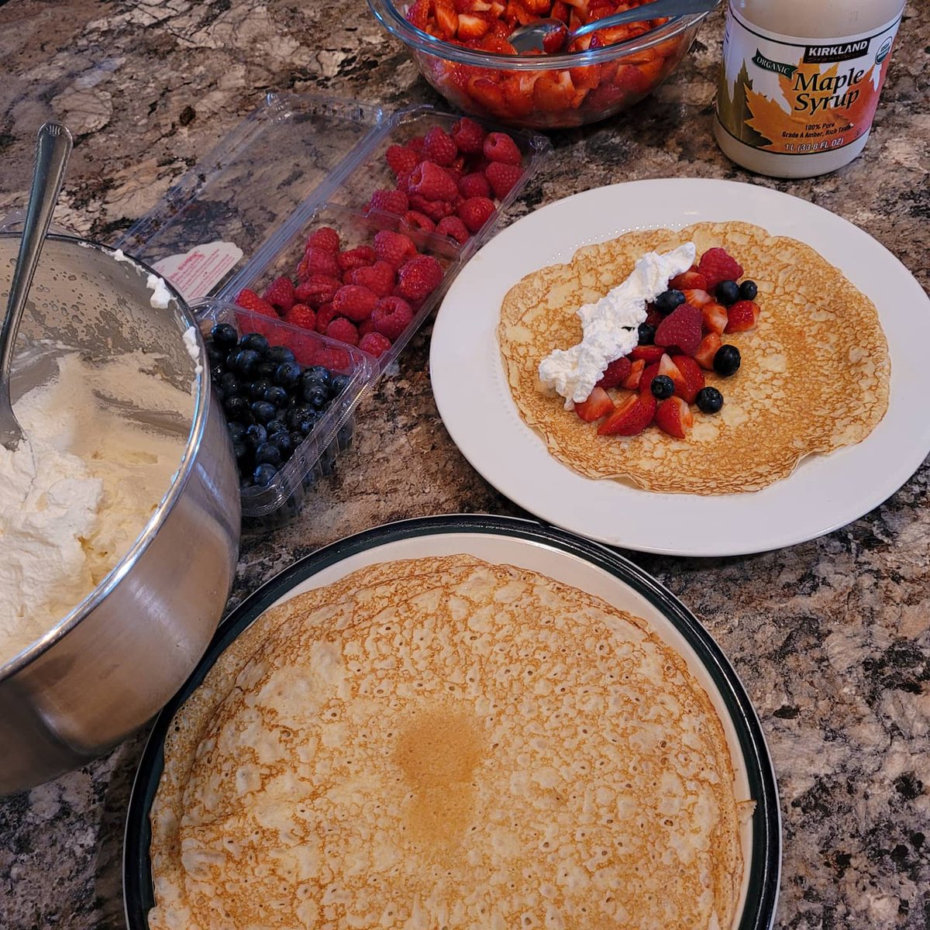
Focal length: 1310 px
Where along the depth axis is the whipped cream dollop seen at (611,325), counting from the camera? 74.0 cm
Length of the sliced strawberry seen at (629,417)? 3.6 cm
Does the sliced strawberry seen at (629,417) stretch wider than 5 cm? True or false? False
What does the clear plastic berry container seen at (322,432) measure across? 10.5 cm
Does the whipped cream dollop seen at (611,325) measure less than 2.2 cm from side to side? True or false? False
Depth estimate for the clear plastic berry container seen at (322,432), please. 71.4 cm
